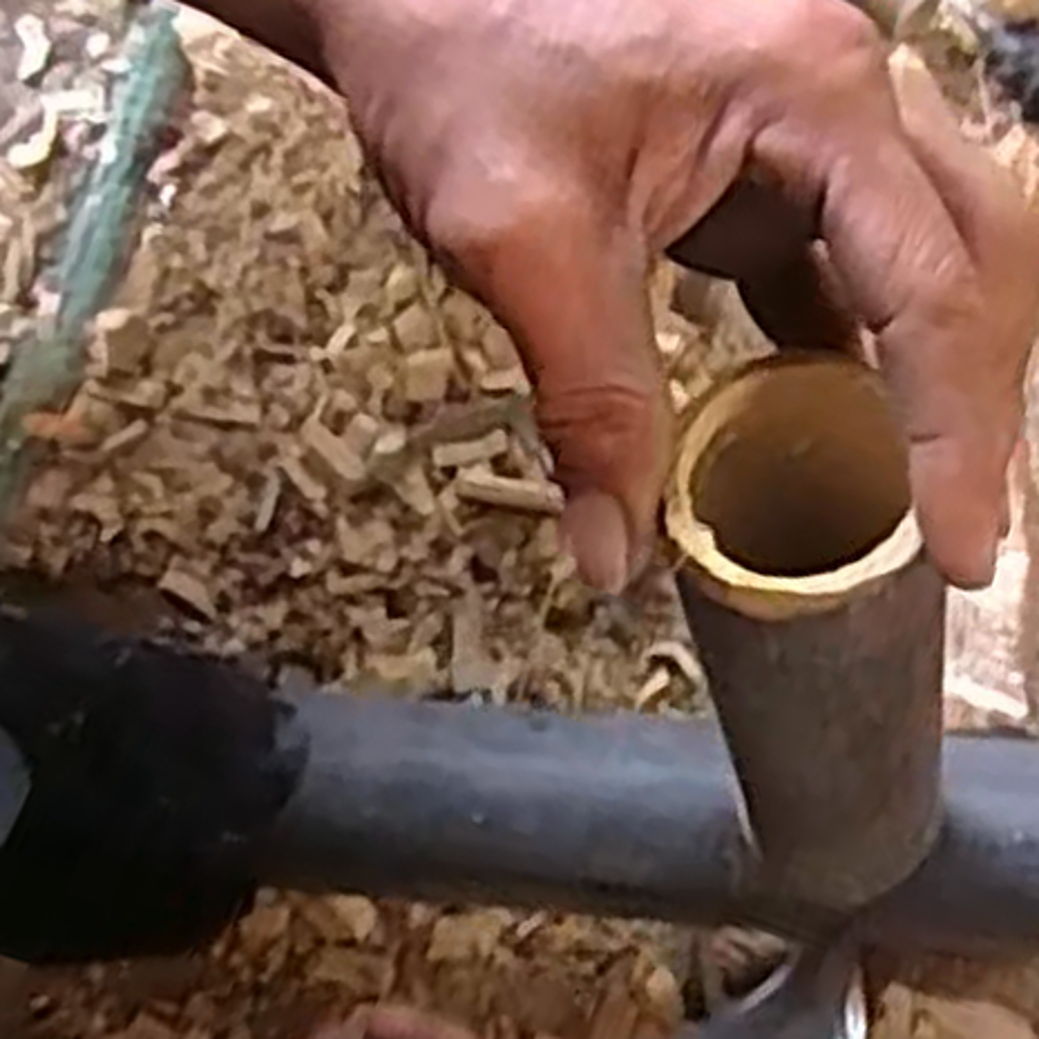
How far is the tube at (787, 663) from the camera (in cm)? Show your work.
Edge pixels: (745, 362), (892, 891)
Actual size ≈ 13.0 cm
Size in the image = √((892 - 745)² + (891 - 362)²) = 549 px
Focal length ≈ 1640 px
Distance from the camera = focal length · actual size / size in the image = 1640 · 13.0 / 549 = 38.8 cm
